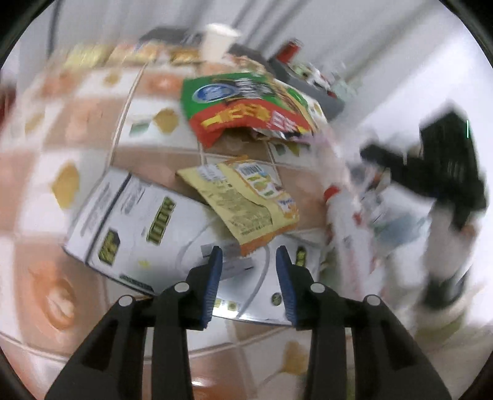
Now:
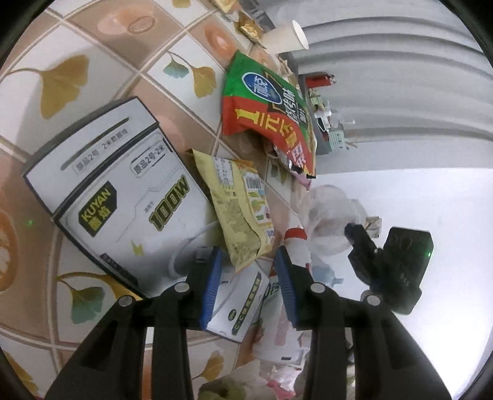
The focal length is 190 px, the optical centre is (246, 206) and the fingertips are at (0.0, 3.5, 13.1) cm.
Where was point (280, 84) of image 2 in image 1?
[231, 78]
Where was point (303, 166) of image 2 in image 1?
[296, 129]
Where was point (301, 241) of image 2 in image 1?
[337, 197]
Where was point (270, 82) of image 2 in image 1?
[221, 84]
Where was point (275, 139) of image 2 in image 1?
[248, 122]
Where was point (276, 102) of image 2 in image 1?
[231, 94]
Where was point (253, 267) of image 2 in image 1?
[288, 243]
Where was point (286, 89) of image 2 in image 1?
[239, 79]
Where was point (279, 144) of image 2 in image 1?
[255, 124]
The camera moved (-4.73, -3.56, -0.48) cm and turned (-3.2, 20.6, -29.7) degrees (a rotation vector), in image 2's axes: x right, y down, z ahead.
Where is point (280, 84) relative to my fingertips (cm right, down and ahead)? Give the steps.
Match in image 1: (231, 78)
Lens distortion: too large to triangulate
Estimated depth: about 22.6 cm
Right of the camera: about 4.9 cm
Down from the camera: about -17.4 cm
Offset = (right, down, depth) - fingertips = (4.9, -17.4, 22.6) - (0.0, 3.5, 13.1) = (4.9, -20.9, 9.5) cm
Between the fingers? no
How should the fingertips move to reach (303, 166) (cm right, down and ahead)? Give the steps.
Match in image 1: (296, 129)
Lens distortion: too large to triangulate
Estimated depth: about 24.5 cm
Right of the camera: about 7.6 cm
Down from the camera: about -5.4 cm
Offset = (right, down, depth) - fingertips = (7.6, -5.4, 24.5) - (0.0, 3.5, 13.1) = (7.6, -8.9, 11.4) cm
Between the fingers? no
